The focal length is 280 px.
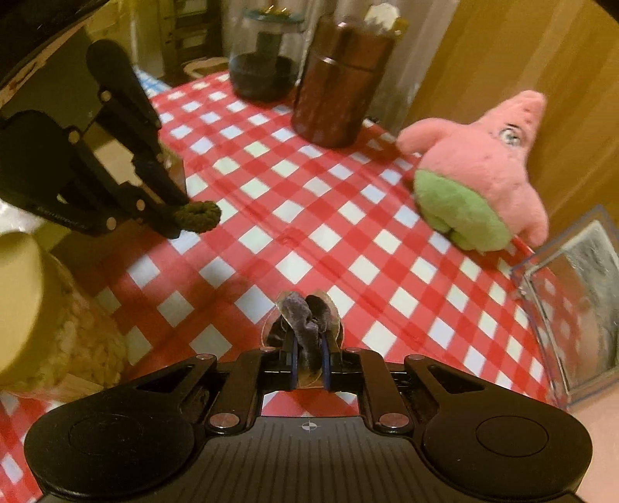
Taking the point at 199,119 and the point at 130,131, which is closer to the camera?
the point at 130,131

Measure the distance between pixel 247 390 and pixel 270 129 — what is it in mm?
412

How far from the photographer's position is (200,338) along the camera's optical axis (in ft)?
0.754

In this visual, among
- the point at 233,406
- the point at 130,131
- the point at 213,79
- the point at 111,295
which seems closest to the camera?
the point at 233,406

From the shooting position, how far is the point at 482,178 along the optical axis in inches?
10.61

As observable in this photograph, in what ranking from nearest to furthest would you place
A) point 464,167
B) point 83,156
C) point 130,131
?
point 83,156 < point 130,131 < point 464,167

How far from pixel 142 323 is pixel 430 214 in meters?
0.351

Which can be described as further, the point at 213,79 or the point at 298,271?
the point at 213,79

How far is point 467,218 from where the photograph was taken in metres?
0.302

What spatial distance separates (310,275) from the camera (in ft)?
0.931

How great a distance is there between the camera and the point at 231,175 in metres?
0.337

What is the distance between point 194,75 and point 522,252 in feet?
6.269

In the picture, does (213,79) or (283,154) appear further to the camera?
(213,79)

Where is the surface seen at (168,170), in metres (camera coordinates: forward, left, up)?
(0.249, 0.138, 0.096)

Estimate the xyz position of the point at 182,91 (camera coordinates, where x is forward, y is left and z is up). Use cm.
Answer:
(41.4, 22.8, 31.7)

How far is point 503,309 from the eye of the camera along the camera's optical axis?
315mm

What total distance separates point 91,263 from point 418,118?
1.656ft

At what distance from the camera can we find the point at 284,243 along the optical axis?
300 millimetres

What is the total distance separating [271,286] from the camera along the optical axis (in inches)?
10.60

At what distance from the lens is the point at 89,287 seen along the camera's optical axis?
0.229m

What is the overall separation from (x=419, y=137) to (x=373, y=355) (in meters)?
0.321

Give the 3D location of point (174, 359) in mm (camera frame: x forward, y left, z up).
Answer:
(216, 113, -77)

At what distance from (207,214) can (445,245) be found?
291 millimetres
